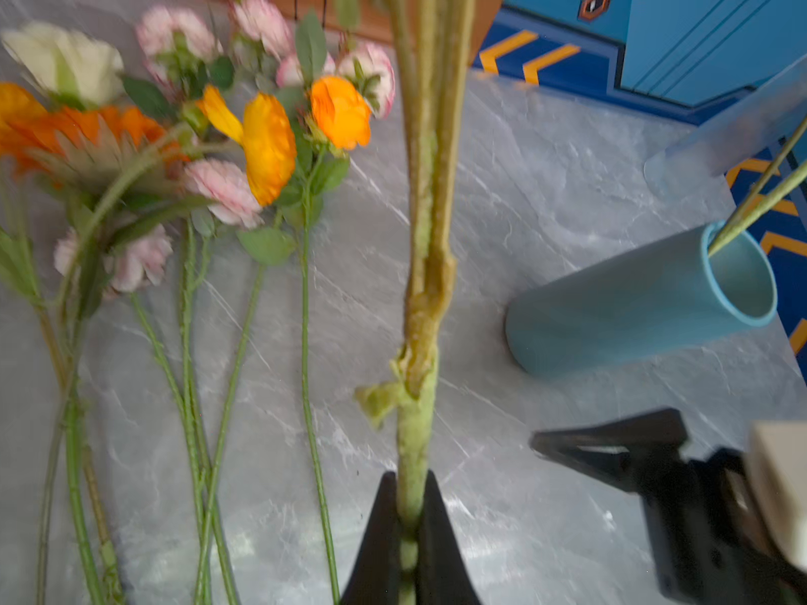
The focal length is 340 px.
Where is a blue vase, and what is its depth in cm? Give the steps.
Location: (657, 299)
Edges: (625, 253), (653, 354)
Size in pixels = √((653 − 625)² + (354 − 253)²) = 105 px
Actual size ≈ 7.9 cm
Depth = focal length × actual size / size in pixels = 340 × 7.9 / 105 = 25.6 cm
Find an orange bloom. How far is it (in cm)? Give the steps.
Location: (341, 110)
Edges: (320, 130), (361, 96)
Size in pixels = √((361 − 320)² + (130 − 96)²) = 53 px
Actual size ≈ 5.5 cm
Depth = focal length × actual size / size in pixels = 340 × 5.5 / 53 = 35.3 cm
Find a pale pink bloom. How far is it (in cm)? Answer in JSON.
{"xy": [217, 179], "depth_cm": 29.8}
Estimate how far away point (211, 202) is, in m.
0.286
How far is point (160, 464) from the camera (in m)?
0.275
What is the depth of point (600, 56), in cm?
56.8
